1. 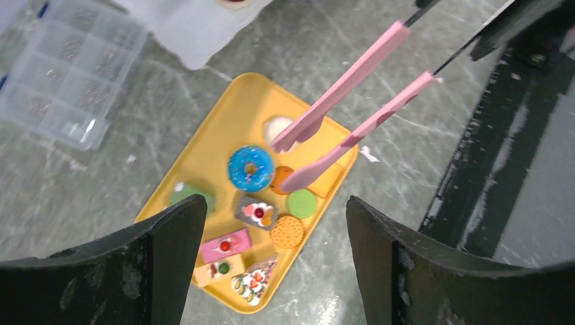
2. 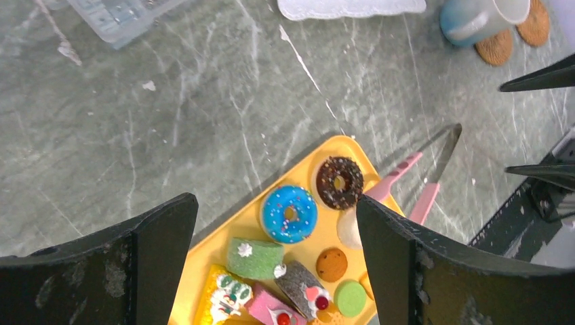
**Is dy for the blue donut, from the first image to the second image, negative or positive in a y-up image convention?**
negative

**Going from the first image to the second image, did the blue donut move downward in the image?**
yes

